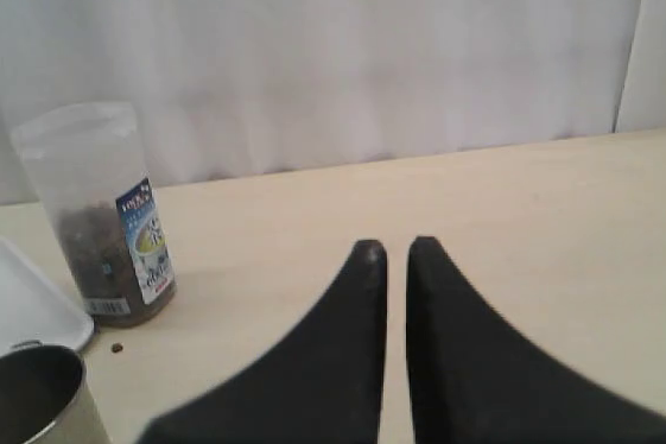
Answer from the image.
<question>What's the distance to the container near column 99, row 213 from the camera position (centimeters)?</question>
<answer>~43.3 cm</answer>
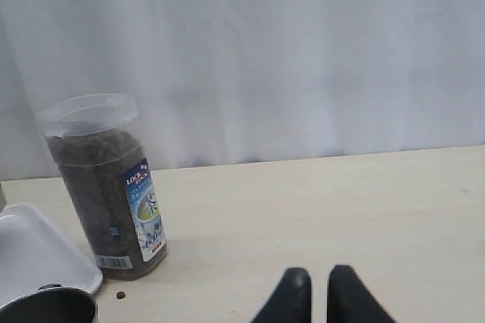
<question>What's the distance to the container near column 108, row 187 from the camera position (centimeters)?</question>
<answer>~42.6 cm</answer>
